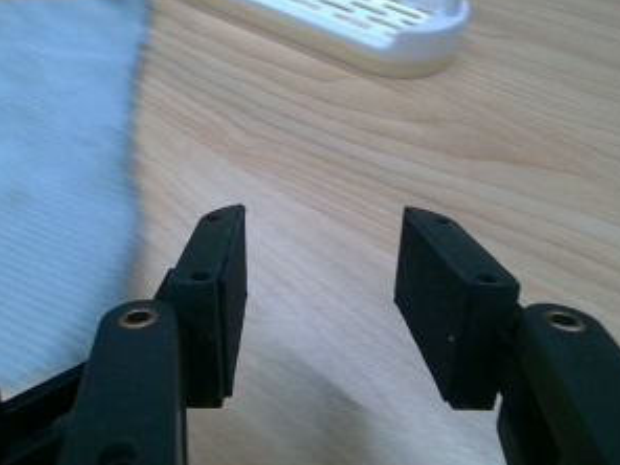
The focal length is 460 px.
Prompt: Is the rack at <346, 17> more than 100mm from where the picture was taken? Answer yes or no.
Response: Yes

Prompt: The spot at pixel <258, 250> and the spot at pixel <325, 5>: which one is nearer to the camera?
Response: The spot at pixel <258, 250>

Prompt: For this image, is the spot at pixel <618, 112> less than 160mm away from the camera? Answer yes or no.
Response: No

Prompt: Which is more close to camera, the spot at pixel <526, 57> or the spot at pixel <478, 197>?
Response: The spot at pixel <478, 197>

